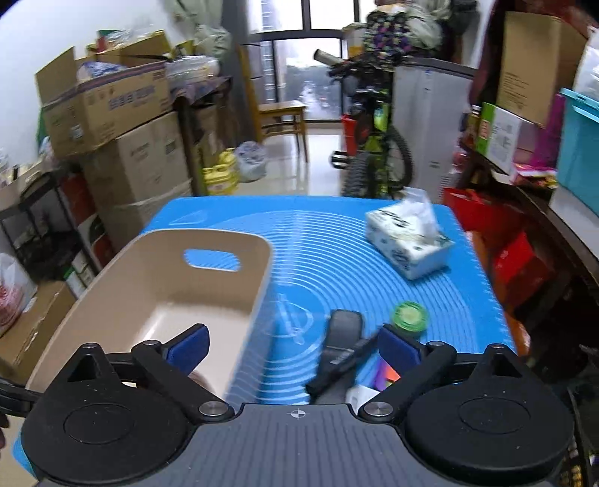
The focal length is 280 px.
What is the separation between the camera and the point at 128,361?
77 mm

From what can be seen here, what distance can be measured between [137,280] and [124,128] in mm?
737

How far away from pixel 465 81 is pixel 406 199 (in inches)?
42.47

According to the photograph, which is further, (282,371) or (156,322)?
(156,322)

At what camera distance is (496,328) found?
0.320 metres

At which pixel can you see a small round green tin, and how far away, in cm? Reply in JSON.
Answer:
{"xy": [409, 315], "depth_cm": 33.2}

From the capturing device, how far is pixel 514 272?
0.669 m

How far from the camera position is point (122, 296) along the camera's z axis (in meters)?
0.307

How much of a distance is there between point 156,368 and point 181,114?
4.264 feet

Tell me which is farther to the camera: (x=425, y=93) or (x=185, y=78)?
(x=425, y=93)

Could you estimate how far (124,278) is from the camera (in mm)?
309

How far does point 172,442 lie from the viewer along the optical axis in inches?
1.70

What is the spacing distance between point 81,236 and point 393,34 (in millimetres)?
2133

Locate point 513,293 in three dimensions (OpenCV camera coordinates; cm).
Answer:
(67.7, 9.5, 68.9)

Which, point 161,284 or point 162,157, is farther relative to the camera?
point 162,157

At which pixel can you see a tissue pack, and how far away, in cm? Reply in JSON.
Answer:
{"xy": [408, 240], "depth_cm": 39.5}

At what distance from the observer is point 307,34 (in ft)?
7.148

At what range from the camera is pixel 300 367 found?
0.310 m

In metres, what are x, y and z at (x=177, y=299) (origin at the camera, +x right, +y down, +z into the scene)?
(-0.178, 0.052, 0.384)
